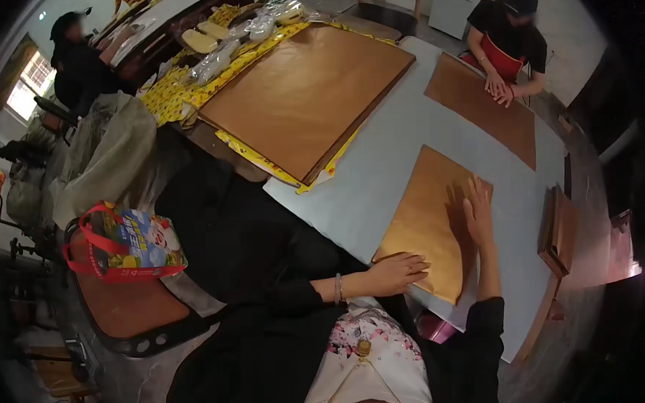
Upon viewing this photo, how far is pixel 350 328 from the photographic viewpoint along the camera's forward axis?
0.866 feet

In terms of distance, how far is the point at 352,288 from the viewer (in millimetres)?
410

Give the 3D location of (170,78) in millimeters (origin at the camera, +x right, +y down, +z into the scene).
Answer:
(-745, -639, 815)

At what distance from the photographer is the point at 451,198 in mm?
522

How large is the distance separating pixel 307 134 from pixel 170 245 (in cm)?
49.8

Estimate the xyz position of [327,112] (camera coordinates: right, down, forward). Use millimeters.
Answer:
(18, -251, 603)

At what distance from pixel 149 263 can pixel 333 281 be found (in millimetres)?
457

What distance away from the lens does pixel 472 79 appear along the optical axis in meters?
0.680

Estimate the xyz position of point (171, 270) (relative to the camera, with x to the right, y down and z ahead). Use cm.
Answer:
(-42.7, 19.5, 51.4)

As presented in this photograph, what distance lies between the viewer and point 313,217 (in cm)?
53.5

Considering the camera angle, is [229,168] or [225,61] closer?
[229,168]

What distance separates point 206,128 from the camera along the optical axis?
650mm

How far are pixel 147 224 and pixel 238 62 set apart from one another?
2.165 feet

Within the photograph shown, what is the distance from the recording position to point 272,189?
560 mm

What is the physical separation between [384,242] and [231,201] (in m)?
0.427

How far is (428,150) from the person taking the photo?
0.568m

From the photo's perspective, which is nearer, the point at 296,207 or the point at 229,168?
the point at 296,207

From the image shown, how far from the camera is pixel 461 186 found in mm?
537

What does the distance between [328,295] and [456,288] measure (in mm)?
323

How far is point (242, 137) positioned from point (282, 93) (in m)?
0.197
